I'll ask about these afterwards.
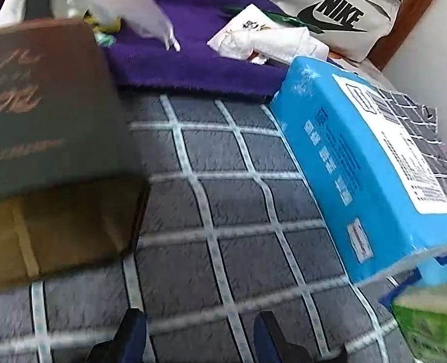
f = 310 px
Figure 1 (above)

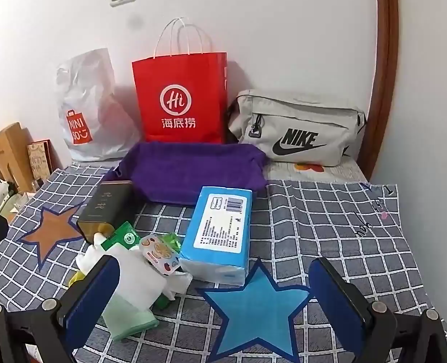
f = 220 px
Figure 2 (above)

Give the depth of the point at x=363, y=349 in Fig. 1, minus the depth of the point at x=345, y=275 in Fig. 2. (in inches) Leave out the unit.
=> -6.1
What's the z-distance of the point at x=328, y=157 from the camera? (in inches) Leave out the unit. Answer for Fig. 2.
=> 21.6
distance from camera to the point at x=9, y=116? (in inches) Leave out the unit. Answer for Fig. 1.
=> 3.0
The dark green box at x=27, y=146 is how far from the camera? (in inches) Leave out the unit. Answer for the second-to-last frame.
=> 2.9
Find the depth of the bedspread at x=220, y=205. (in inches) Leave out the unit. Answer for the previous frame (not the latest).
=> 6.4
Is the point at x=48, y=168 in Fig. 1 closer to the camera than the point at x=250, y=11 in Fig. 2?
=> Yes.
